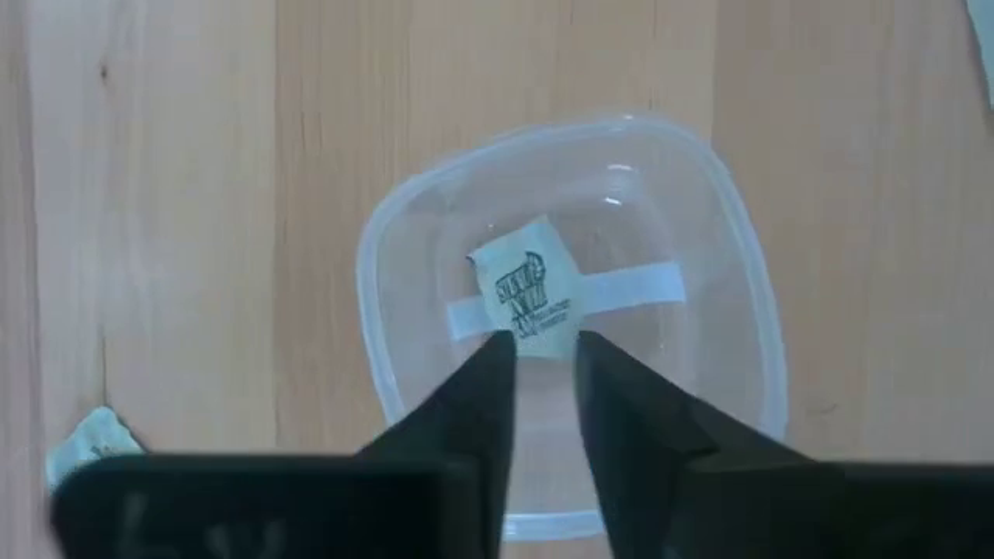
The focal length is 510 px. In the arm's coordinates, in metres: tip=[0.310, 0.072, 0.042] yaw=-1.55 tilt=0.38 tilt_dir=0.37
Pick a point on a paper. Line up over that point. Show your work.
Paper: at (530, 277)
Where the gripper would land: (554, 339)
Error right in the picture ≈ -0.008 m
Error up in the picture ≈ 0.019 m
Picture right, in the arm's axes = (cos(yaw), sin(yaw)) = (cos(-1.55), sin(-1.55)) = (0.021, -1.000)
Picture up, in the arm's axes = (-sin(yaw), cos(yaw)) = (1.000, 0.021)
Move = error right × picture right + error up × picture up = -0.008 × (0.021, -1.000) + 0.019 × (1.000, 0.021) = (0.019, 0.008) m
Goal = tip + move = (0.310, 0.072) + (0.019, 0.008) = (0.329, 0.080) m
Length of the move = √(0.019² + 0.008²) = 0.021 m
Already lined up (within 0.02 m)? 0.021 ≥ 0.02, so no
